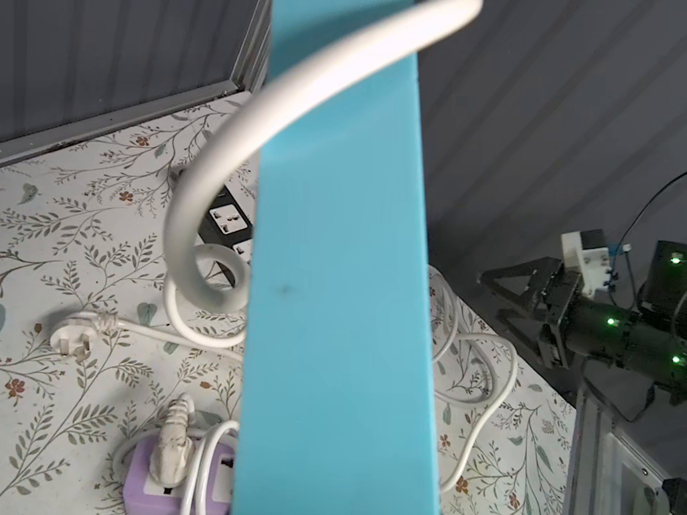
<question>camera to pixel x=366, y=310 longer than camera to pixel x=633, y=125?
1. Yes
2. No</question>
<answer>2</answer>
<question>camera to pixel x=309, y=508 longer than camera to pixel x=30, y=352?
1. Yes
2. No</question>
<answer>2</answer>
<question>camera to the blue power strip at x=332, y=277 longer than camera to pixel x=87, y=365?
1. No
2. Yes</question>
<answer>1</answer>
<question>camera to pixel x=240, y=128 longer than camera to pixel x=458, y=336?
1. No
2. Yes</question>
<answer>1</answer>
